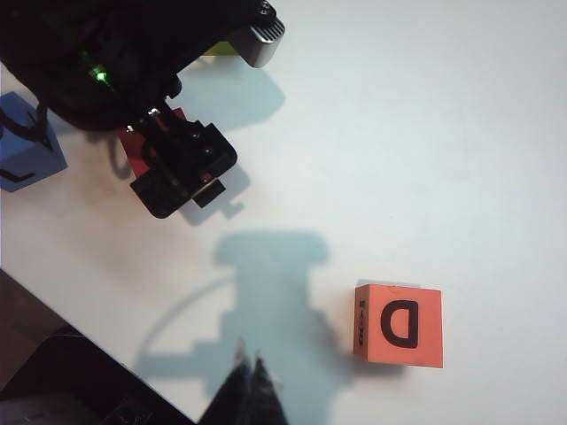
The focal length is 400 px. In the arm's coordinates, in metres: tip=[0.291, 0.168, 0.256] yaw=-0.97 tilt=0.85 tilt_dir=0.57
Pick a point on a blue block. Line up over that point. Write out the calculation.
Blue block: pixel (24, 158)
Going straight down, the gripper lands at: (269, 344)
Gap right in the image ≈ -0.188 m
Gap up in the image ≈ 0.130 m
Image right, in the arm's axes = (cos(yaw), sin(yaw)) = (cos(-0.97), sin(-0.97)) = (0.565, -0.825)
Image up, in the arm's axes = (-sin(yaw), cos(yaw)) = (0.825, 0.565)
Move = gap right * image right + gap up * image up = -0.188 * (0.565, -0.825) + 0.130 * (0.825, 0.565) = (0.001, 0.229) m
Target = tip + move = (0.291, 0.168) + (0.001, 0.229) = (0.292, 0.397) m
Length of the move = sqrt(0.001^2 + 0.229^2) = 0.229 m
Lined up before the move (within 0.02 m)? 0.229 >= 0.02, so no
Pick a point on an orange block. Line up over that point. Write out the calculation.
Orange block: pixel (399, 320)
Going straight down, the gripper lands at: (269, 344)
Gap right in the image ≈ 0.088 m
Gap up in the image ≈ 0.019 m
Image right, in the arm's axes = (cos(yaw), sin(yaw)) = (cos(-0.97), sin(-0.97)) = (0.565, -0.825)
Image up, in the arm's axes = (-sin(yaw), cos(yaw)) = (0.825, 0.565)
Move = gap right * image right + gap up * image up = 0.088 * (0.565, -0.825) + 0.019 * (0.825, 0.565) = (0.065, -0.062) m
Target = tip + move = (0.291, 0.168) + (0.065, -0.062) = (0.356, 0.106) m
Length of the move = sqrt(0.065^2 + (-0.062)^2) = 0.090 m
Lined up before the move (within 0.02 m)? 0.090 >= 0.02, so no
